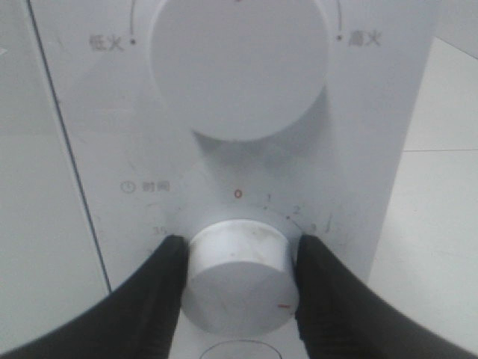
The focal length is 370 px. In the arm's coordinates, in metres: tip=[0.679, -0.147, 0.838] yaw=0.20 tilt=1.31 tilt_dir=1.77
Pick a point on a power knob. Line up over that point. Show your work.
Power knob: at (237, 63)
Going straight down, the gripper lands at: (239, 262)
Error right in the image ~ -0.001 m
Error up in the image ~ -0.005 m (as if seen from straight overhead; perspective puts the point's pixel above the landing spot)
Image right, in the arm's axes = (cos(yaw), sin(yaw)) = (cos(0.20), sin(0.20)) = (0.980, 0.199)
Image up, in the arm's axes = (-sin(yaw), cos(yaw)) = (-0.199, 0.980)
Move = error right * image right + error up * image up = -0.001 * (0.980, 0.199) + (-0.005) * (-0.199, 0.980) = (0.000, -0.005) m
Goal = tip + move = (0.679, -0.147) + (0.000, -0.005) = (0.679, -0.152) m
Length of the move = sqrt(0.000**2 + (-0.005)**2) = 0.005 m
Already lined up (within 0.02 m)? 0.005 < 0.02, so yes
